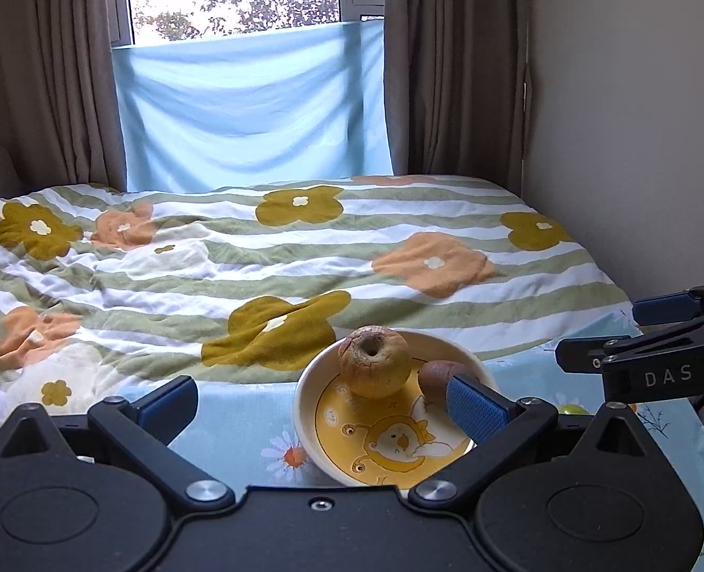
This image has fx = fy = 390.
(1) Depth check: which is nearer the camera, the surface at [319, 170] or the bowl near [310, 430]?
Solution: The bowl near [310, 430] is nearer.
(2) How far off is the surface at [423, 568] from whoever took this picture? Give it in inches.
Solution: It's roughly 1.8 in from the lens.
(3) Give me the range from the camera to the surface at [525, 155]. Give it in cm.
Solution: Depth: 138.4 cm.
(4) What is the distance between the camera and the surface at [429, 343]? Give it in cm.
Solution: Maybe 41.7 cm.
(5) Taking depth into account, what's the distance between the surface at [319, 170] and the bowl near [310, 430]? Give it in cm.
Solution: My estimate is 138.4 cm.
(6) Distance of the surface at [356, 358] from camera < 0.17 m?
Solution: no
